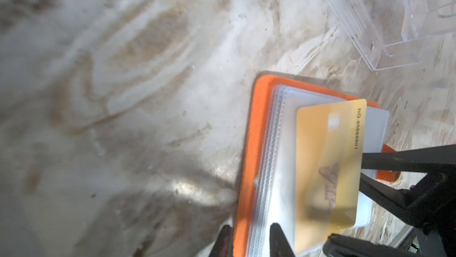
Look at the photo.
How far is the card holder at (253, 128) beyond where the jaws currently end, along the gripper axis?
2.4cm from the fingertips.
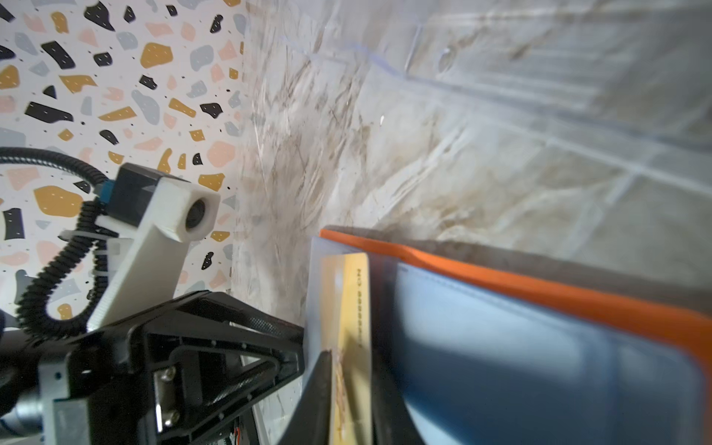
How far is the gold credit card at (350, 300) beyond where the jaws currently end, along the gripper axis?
0.9cm from the fingertips.
